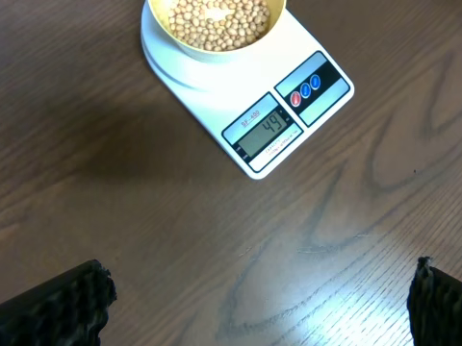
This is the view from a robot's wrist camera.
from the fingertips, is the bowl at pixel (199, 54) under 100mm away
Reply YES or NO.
NO

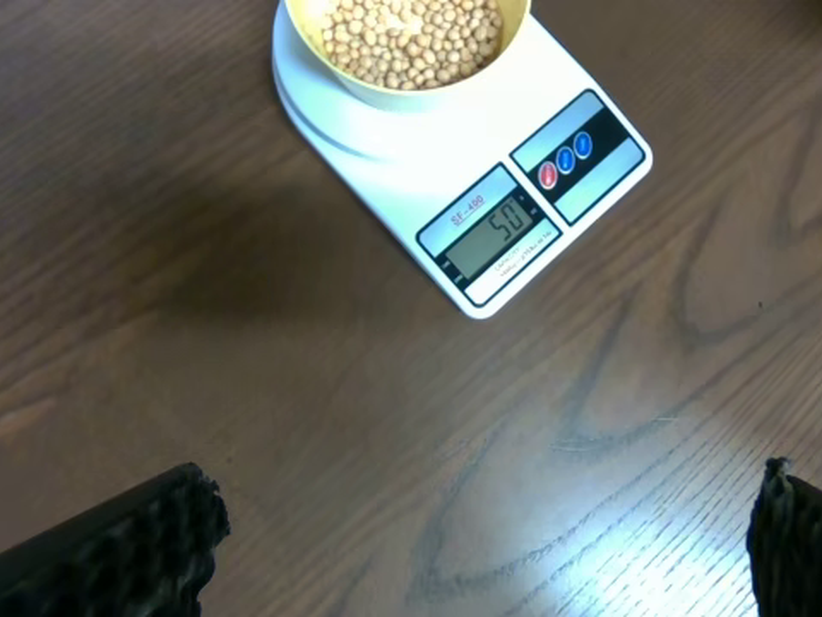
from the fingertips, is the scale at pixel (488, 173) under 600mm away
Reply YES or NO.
YES

